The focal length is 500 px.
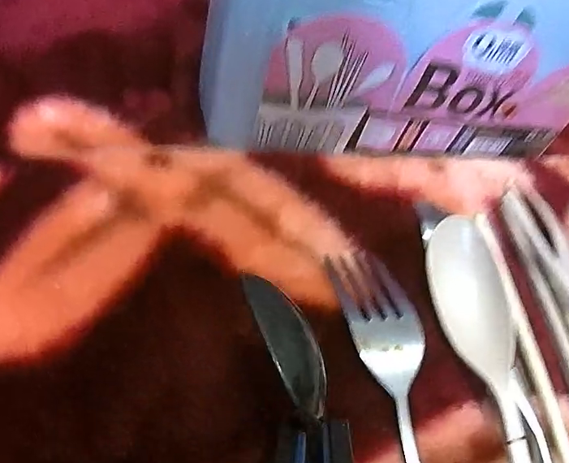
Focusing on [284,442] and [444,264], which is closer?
[284,442]

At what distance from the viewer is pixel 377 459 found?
131 mm

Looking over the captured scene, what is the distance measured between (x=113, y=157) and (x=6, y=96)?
76 mm

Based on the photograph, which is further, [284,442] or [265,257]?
[265,257]

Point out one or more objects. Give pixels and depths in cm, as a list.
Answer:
- plush red floral blanket [22, 315]: 13.2 cm
- glossy black spoon [287, 352]: 11.0 cm

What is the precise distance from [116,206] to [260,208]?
1.93 inches

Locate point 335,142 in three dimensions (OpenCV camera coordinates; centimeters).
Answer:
(2.0, -3.6, 19.8)

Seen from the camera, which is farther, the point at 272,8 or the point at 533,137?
the point at 533,137

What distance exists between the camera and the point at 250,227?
0.167m

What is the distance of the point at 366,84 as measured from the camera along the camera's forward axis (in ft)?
0.579

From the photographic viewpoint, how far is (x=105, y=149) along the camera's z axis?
17.4 cm

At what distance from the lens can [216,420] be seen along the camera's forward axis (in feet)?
0.422

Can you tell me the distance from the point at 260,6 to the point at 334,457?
0.422 feet

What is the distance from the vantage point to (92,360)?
130mm

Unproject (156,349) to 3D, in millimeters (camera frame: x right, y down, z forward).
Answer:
(-37, 33, 136)

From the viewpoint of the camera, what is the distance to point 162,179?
17.1 centimetres

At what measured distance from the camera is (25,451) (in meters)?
0.112

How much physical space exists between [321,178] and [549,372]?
4.42 inches
